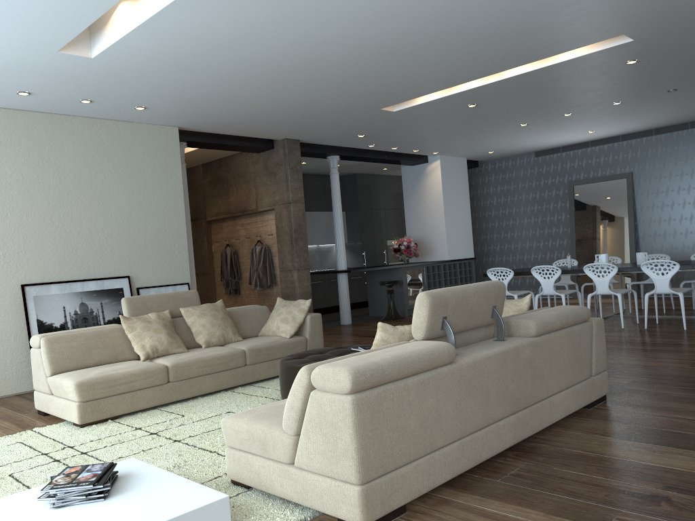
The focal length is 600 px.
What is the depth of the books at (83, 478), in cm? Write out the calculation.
Opposite edges: (42, 491), (115, 463)
Actual size ≈ 35.8 cm
Size in pixels = sqrt((115 - 42)^2 + (491 - 463)^2) = 78 px
Distance from the camera = focal length * actual size / size in pixels = 600 * 35.8 / 78 = 275.4 cm
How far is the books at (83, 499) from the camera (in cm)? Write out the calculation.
Opposite edges: (50, 503), (108, 493)
Actual size ≈ 26.8 cm
Size in pixels = sqrt((108 - 50)^2 + (503 - 493)^2) = 59 px
Distance from the camera = focal length * actual size / size in pixels = 600 * 26.8 / 59 = 272.5 cm
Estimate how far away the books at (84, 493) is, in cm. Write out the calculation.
Opposite edges: (49, 506), (114, 482)
Actual size ≈ 31.6 cm
Size in pixels = sqrt((114 - 49)^2 + (506 - 482)^2) = 69 px
Distance from the camera = focal length * actual size / size in pixels = 600 * 31.6 / 69 = 274.8 cm
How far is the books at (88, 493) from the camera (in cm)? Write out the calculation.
Opposite edges: (49, 506), (115, 480)
Actual size ≈ 32.3 cm
Size in pixels = sqrt((115 - 49)^2 + (506 - 480)^2) = 71 px
Distance from the camera = focal length * actual size / size in pixels = 600 * 32.3 / 71 = 273.0 cm
